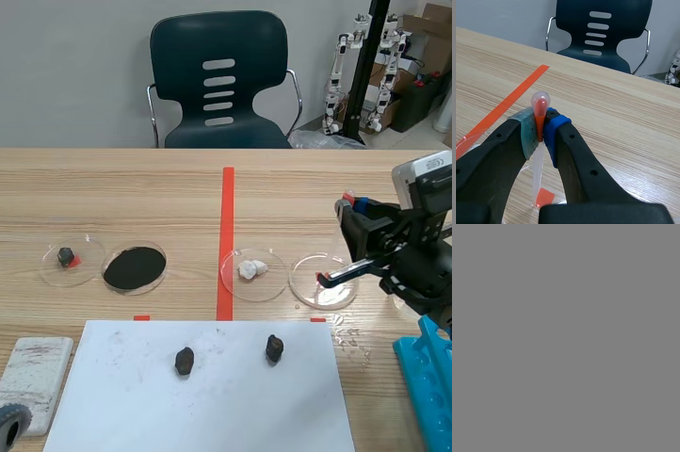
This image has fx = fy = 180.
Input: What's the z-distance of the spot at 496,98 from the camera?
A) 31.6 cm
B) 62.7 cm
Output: A) 31.6 cm
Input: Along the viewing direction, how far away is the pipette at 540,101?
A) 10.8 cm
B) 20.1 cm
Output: A) 10.8 cm
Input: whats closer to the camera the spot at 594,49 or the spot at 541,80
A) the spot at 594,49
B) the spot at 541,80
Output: B) the spot at 541,80
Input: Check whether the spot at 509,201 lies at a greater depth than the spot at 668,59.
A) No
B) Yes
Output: A) No
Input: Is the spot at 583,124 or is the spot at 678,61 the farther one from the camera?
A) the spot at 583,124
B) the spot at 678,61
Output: B) the spot at 678,61
